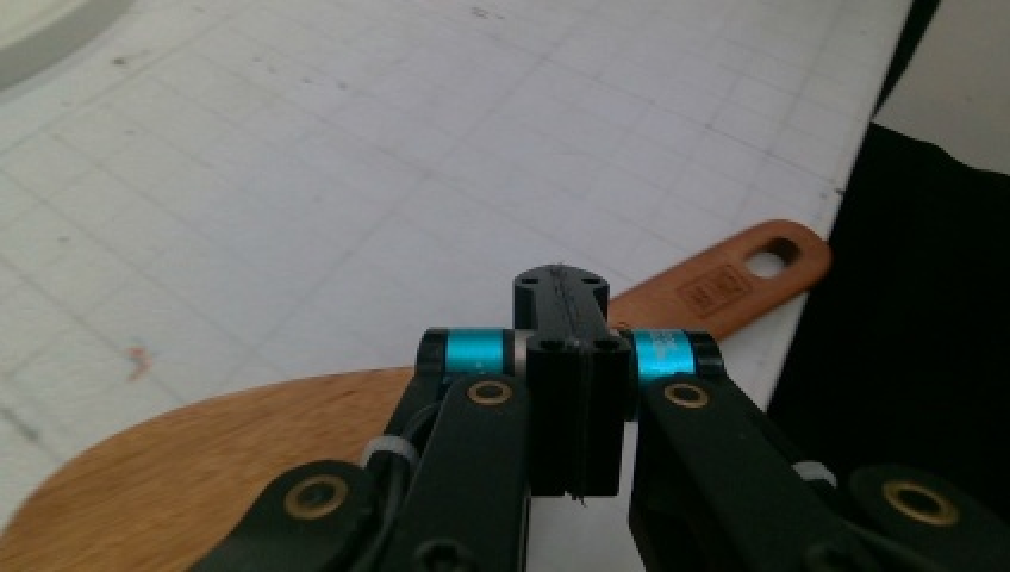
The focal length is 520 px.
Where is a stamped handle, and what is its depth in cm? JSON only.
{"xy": [711, 294], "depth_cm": 15.1}
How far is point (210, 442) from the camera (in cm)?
10.7
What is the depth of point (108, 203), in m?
0.17
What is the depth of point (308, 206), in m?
0.17
